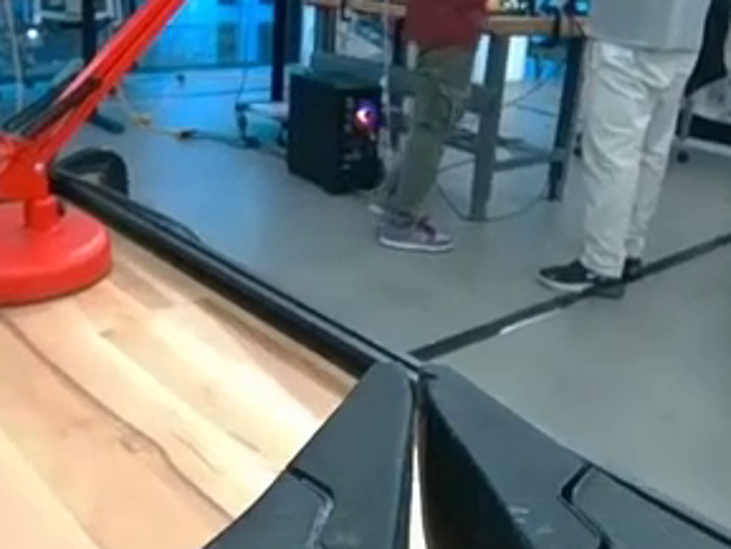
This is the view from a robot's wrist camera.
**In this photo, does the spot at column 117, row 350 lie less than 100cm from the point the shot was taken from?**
yes

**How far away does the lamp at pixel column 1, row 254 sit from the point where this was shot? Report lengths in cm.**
56.6cm

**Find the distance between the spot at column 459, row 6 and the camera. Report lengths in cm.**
241.4cm

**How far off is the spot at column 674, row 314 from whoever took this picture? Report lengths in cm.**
243.7cm

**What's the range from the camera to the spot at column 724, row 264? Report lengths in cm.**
287.1cm

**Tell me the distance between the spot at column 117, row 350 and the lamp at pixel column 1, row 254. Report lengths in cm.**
13.5cm

